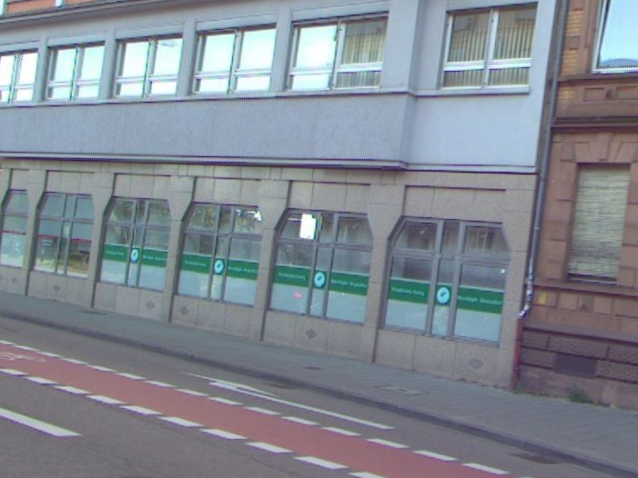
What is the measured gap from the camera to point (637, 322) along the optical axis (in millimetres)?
14812

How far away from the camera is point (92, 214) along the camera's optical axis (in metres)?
26.5

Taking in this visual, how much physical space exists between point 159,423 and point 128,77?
58.5 ft

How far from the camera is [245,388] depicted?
1434 centimetres

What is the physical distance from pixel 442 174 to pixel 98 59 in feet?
42.5

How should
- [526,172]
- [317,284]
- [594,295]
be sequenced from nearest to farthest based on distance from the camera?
[594,295]
[526,172]
[317,284]

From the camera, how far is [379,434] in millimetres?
11078

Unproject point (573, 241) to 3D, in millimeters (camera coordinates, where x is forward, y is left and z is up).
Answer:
(16072, -4681, -26)

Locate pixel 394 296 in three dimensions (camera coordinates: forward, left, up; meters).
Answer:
(18.55, -1.59, -1.16)

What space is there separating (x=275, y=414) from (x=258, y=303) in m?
9.53

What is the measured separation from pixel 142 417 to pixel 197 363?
23.4ft

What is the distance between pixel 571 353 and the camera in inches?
609

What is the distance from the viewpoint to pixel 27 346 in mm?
16587

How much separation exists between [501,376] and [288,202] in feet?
22.7

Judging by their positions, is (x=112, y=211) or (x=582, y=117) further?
(x=112, y=211)

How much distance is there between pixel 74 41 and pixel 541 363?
17.4m

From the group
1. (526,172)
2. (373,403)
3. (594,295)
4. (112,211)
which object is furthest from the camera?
(112,211)

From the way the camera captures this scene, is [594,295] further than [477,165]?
No

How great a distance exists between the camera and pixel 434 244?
1873cm

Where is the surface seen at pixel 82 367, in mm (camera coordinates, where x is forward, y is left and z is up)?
(14429, 3568, -1926)

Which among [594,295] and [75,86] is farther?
[75,86]

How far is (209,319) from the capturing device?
22465 millimetres

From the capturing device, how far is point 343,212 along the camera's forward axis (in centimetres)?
1984
